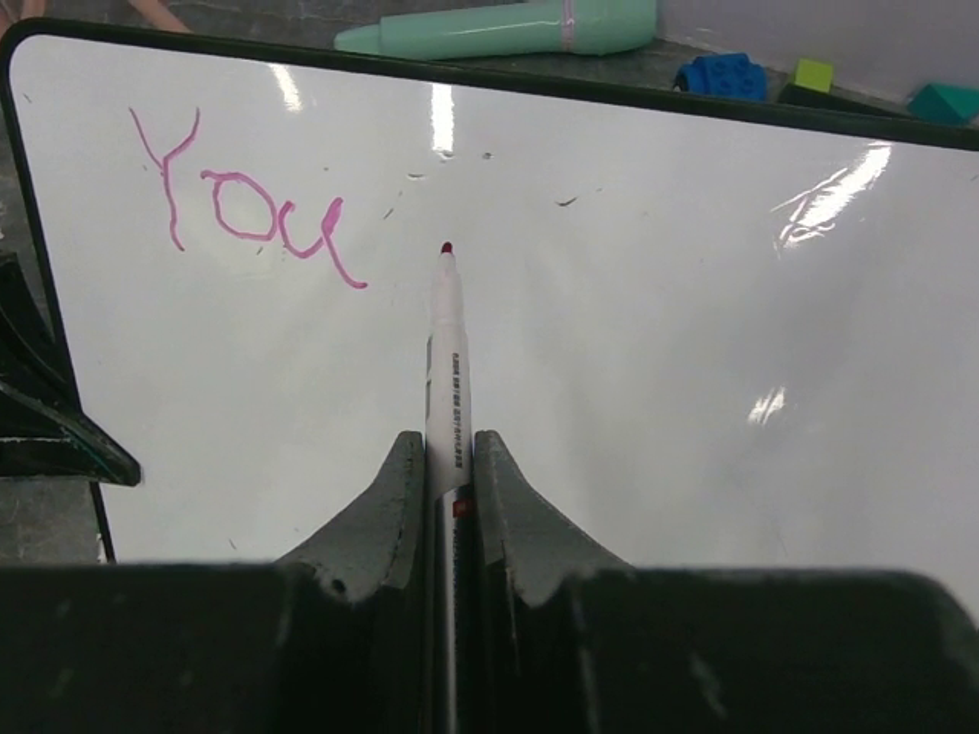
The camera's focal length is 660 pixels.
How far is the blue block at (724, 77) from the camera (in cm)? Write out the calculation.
Real span ≈ 6.0 cm
Endpoints: (676, 77), (765, 77)
Apparent span = 765 − 676 = 89 px
Distance = focal length × real span / apparent span = 660 × 6.0 / 89 = 44.5 cm
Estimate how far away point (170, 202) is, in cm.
26.0
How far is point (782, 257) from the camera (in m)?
0.217
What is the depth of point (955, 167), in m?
0.195
